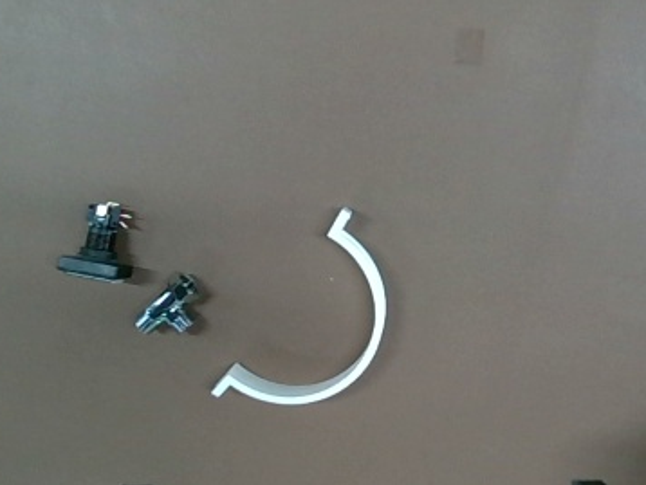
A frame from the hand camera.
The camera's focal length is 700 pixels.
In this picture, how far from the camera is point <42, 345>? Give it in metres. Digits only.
0.647
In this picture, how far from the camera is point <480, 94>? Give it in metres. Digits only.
0.561
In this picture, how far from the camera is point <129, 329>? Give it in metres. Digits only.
0.634
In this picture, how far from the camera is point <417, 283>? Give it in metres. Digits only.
0.592
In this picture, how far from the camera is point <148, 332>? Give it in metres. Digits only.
0.630
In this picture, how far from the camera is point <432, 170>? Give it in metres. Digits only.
0.576
